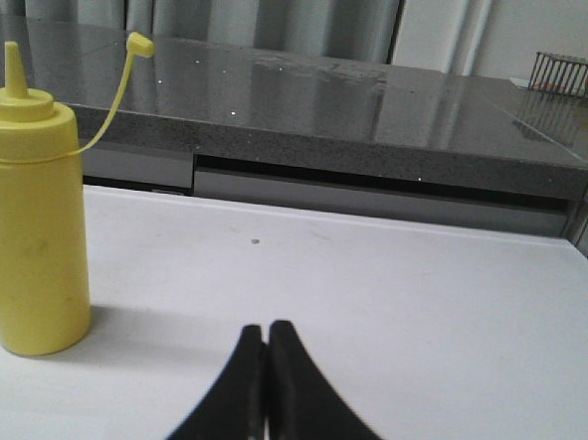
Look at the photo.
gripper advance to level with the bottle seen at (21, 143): 17.0 centimetres.
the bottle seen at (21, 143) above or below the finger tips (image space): Above.
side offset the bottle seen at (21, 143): Left: 13.8 centimetres.
